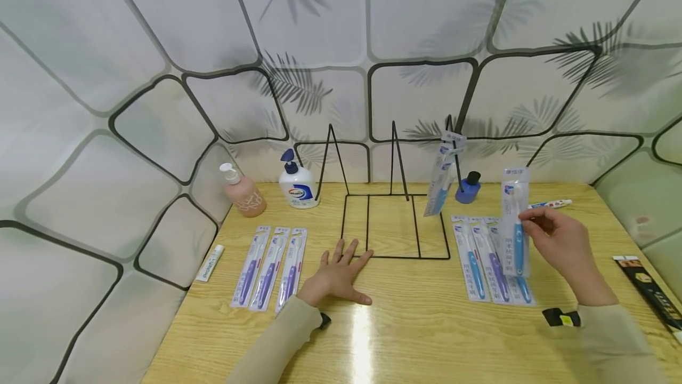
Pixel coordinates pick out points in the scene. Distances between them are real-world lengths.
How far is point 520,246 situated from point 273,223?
55.9 centimetres

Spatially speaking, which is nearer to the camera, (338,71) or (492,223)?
(338,71)

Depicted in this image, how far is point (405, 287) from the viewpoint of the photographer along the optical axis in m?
0.55

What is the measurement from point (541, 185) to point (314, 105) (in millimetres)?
632

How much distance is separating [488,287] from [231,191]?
631mm

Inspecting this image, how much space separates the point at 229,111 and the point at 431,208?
508mm

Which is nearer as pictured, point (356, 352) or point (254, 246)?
point (356, 352)

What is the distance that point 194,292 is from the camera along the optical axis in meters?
0.58

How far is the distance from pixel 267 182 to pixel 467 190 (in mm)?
567

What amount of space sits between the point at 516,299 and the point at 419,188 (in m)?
0.35

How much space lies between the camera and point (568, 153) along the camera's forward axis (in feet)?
1.97

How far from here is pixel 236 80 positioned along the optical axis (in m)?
0.52

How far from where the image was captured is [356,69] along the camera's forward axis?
1.514 ft

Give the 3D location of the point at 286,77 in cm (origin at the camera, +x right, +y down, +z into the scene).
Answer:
(-10.4, -24.3, 49.3)

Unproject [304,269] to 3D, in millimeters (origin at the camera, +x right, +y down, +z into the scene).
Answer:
(-83, 203, 602)

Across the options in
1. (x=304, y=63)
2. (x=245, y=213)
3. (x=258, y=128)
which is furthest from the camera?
(x=245, y=213)

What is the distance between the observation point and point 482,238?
598mm

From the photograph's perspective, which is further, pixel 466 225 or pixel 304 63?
pixel 466 225

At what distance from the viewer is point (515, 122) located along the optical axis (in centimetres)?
53.5

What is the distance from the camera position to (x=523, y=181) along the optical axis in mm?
452

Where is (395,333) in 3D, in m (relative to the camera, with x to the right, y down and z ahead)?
(0.107, 0.302, 0.492)

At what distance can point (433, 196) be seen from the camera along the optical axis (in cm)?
52.5

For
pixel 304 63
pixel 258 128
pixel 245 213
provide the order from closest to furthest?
1. pixel 304 63
2. pixel 258 128
3. pixel 245 213
